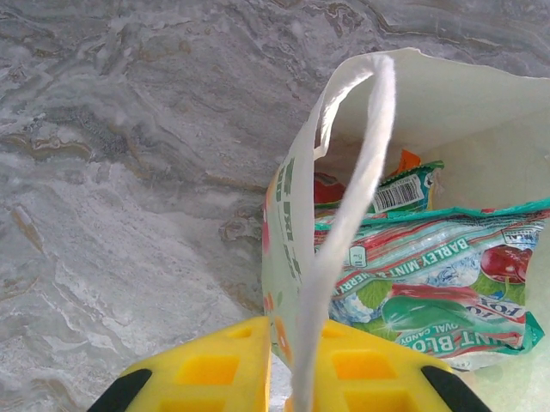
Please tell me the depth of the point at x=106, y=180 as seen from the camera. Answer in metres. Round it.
0.34 metres
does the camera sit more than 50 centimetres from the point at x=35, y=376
no
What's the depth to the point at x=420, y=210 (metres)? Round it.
0.22 metres
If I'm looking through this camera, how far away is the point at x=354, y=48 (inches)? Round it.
17 inches
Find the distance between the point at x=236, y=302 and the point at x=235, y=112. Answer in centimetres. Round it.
21 centimetres
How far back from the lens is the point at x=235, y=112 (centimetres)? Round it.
38 centimetres
